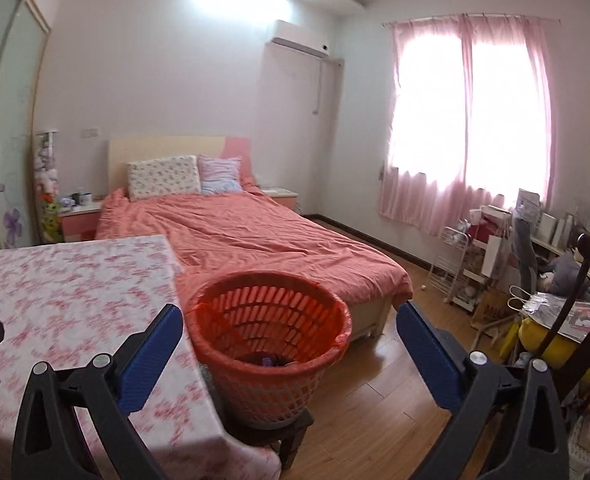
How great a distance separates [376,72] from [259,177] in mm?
1865

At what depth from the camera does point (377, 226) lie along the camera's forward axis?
2.77m

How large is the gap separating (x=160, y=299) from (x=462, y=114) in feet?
8.01

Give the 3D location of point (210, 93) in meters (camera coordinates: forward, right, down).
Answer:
(2.171, -0.841, -1.455)

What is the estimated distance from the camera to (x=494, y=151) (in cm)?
154.0

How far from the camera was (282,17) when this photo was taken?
220.4cm

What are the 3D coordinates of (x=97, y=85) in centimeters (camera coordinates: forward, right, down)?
(148.8, -178.1, -138.5)

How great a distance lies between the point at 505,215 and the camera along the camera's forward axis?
1316 mm

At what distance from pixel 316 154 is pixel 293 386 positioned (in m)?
3.15

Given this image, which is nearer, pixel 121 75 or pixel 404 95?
pixel 121 75

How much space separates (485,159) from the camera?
162.1 centimetres

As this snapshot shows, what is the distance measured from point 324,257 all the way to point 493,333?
1.33 m

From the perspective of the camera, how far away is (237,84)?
7.500 ft

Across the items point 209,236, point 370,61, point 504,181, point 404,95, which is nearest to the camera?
point 209,236

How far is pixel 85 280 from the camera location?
0.37 m

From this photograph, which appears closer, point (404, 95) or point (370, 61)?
point (404, 95)

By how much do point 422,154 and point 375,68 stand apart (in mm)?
1223

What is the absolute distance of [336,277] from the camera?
1.04 m

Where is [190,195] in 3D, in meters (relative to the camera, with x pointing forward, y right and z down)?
(2.069, -0.896, -0.379)

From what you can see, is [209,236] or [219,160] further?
[219,160]

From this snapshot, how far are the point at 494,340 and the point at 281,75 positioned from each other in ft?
10.50

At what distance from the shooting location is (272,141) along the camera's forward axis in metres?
2.77

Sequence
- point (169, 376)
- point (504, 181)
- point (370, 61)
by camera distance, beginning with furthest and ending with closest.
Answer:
point (370, 61), point (504, 181), point (169, 376)
